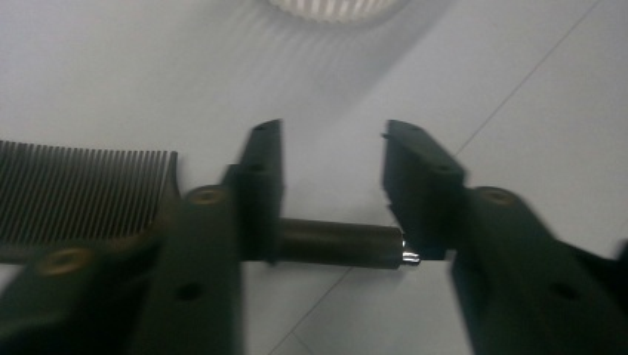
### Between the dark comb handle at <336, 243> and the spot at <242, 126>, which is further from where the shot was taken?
The spot at <242, 126> is farther.

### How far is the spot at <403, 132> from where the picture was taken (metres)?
0.102 metres, roughly.

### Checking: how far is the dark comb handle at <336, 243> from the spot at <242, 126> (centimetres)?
That's roughly 7.4 centimetres.

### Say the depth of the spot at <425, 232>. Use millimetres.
Approximately 86 millimetres.

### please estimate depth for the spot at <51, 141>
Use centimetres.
Estimated at 14.8 centimetres.

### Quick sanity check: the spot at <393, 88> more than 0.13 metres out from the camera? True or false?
True

